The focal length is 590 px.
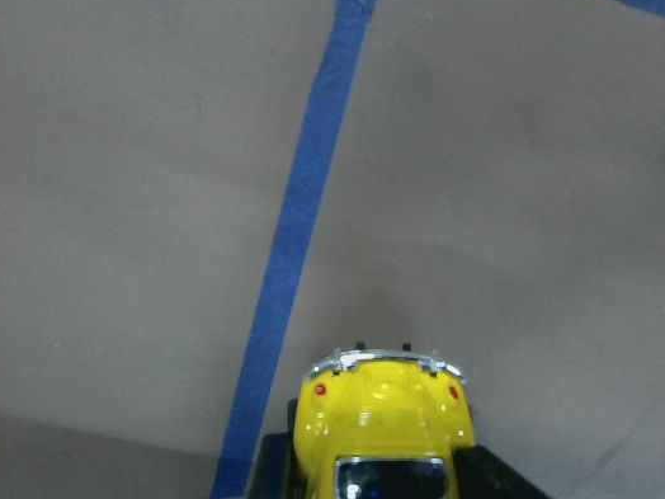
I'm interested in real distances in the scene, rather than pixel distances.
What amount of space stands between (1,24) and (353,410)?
131 mm

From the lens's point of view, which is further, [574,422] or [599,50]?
[574,422]

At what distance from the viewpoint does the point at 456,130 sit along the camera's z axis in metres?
0.161

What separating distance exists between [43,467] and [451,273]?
0.137 metres

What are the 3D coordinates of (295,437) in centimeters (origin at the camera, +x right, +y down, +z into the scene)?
(-0.9, 4.8, 14.9)

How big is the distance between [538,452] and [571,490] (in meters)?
0.019

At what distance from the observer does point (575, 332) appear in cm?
17.7

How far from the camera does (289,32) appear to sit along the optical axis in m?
0.153

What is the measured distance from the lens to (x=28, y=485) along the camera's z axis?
0.595ft

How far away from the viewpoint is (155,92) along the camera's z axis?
6.12 inches

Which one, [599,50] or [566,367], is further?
[566,367]

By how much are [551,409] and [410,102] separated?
0.341 feet

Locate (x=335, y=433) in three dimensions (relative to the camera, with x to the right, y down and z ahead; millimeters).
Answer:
(1, 44, 140)

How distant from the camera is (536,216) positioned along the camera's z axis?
0.168 metres

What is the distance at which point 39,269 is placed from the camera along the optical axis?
0.542 feet

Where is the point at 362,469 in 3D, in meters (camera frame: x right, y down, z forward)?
(0.007, 0.050, 0.134)

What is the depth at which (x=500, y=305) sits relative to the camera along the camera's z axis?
174 millimetres

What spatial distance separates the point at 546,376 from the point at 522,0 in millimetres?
108

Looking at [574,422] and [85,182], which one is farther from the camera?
[574,422]

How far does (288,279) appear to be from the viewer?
169mm

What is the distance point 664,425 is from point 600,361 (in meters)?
0.033
